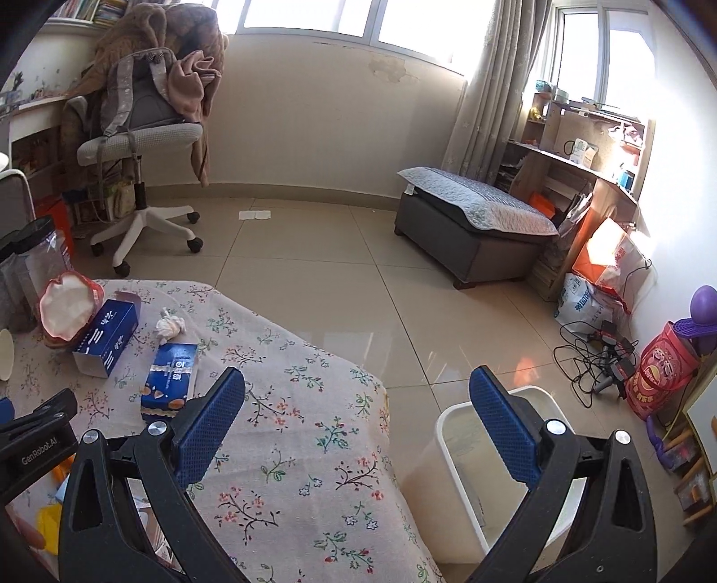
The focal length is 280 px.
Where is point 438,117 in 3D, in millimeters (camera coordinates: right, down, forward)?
(508, -1105, 1454)

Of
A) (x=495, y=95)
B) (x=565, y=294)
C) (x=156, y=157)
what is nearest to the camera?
(x=565, y=294)

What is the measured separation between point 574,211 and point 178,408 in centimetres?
146.3

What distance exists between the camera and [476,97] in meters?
1.157

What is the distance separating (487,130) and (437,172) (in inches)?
21.38

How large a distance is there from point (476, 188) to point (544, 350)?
0.707 metres

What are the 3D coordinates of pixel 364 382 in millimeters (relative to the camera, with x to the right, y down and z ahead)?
(8, 110, 324)

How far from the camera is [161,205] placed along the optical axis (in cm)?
128.8

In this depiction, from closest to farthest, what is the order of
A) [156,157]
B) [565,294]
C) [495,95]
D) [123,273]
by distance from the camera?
1. [123,273]
2. [565,294]
3. [495,95]
4. [156,157]

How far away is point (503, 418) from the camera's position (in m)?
0.077

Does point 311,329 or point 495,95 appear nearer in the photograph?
point 311,329

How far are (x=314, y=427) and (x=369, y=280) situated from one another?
2.569ft

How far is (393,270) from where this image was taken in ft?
3.610

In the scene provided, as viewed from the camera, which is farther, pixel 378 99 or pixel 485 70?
pixel 378 99

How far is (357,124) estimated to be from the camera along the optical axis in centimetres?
143.3

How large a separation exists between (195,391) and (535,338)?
1.072 meters

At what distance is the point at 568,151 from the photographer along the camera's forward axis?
1.174 meters

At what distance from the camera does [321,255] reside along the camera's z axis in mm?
1096

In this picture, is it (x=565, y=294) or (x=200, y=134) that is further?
(x=565, y=294)

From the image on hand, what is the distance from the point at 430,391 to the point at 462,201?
682 millimetres

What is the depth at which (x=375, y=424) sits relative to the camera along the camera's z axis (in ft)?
0.912

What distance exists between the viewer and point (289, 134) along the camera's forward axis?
1.398 m

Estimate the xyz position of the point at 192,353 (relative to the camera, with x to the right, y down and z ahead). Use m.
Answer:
(-0.191, 0.072, 0.274)
